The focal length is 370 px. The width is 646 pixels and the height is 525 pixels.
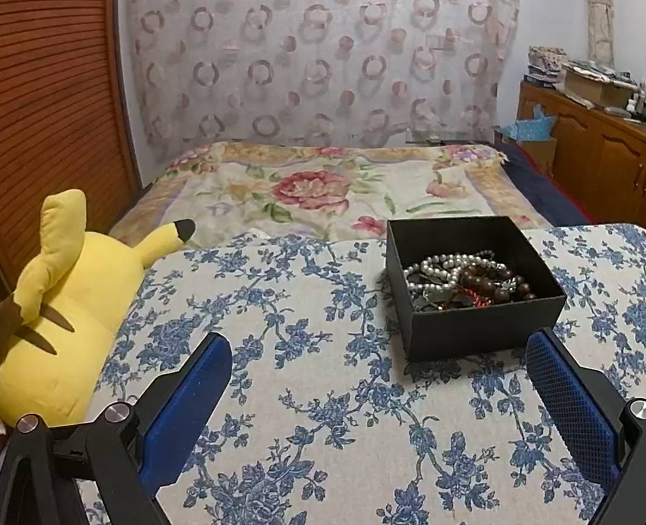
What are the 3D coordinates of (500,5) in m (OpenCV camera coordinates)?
(0.993, -1.507, 1.586)

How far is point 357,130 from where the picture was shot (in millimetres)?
2088

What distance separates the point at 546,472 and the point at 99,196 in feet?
3.98

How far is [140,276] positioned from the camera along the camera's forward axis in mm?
613

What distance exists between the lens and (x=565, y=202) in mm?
1019

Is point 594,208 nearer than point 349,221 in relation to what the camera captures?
No

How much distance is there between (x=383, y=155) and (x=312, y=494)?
1.34m

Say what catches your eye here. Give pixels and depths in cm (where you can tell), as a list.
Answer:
- black open box [491, 326]: 25.3 cm
- flowered blanket [345, 188]: 117.9 cm
- yellow plush toy [61, 308]

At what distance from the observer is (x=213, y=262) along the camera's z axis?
0.40 m

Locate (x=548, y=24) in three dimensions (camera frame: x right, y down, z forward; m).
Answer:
(1.374, -1.495, 1.635)

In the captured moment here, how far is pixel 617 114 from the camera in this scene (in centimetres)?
121.7

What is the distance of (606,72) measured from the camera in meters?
1.24

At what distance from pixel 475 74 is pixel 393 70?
1.666 ft

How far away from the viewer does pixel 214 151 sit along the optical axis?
134.8 centimetres

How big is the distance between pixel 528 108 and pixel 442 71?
0.60 meters

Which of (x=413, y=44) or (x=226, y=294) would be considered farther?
(x=413, y=44)

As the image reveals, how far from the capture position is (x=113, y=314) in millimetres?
532
